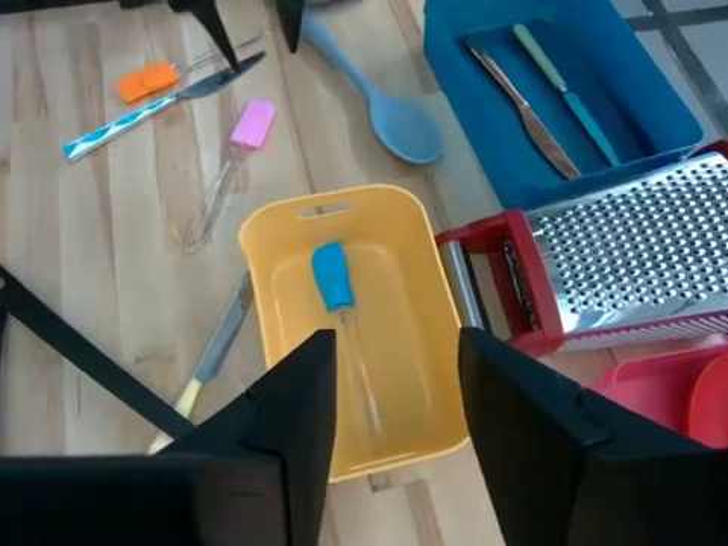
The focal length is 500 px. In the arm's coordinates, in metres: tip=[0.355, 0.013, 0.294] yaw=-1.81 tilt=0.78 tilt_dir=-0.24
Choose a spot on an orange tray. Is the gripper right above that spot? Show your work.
Orange tray: at (399, 417)
Where the gripper would land: (374, 452)
Gap right in the picture ≈ 0.019 m
Gap up in the picture ≈ 0.026 m
Picture right, in the arm's axes = (cos(yaw), sin(yaw)) = (cos(-1.81), sin(-1.81)) = (-0.237, -0.972)
Picture up, in the arm's axes = (-sin(yaw), cos(yaw)) = (0.972, -0.237)
Move = gap right × picture right + gap up × picture up = 0.019 × (-0.237, -0.972) + 0.026 × (0.972, -0.237) = (0.021, -0.025) m
Goal = tip + move = (0.355, 0.013) + (0.021, -0.025) = (0.376, -0.012) m
Length of the move = √(0.021² + (-0.025)²) = 0.033 m
Lined up (within 0.02 m)? 0.033 ≥ 0.02, so no
